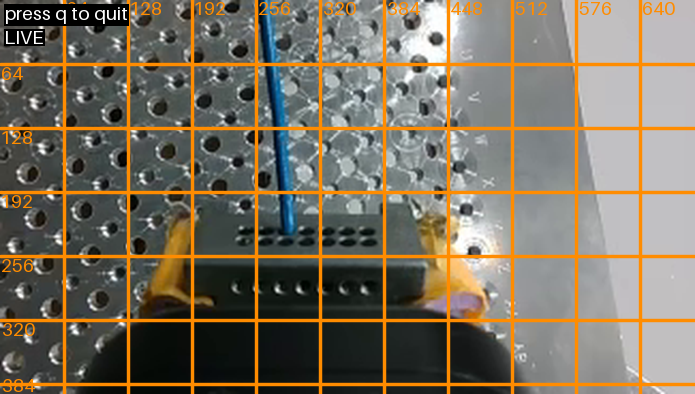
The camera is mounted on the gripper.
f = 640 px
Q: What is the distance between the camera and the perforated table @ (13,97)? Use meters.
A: 0.272 meters.
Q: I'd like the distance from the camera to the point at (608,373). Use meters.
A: I'd estimate 0.308 meters.
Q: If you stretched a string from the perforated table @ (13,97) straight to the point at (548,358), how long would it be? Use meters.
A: It comes to 0.268 meters.
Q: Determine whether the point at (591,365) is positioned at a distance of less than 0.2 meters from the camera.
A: nope
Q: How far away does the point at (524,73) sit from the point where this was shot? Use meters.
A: The point at (524,73) sits about 0.306 meters away.
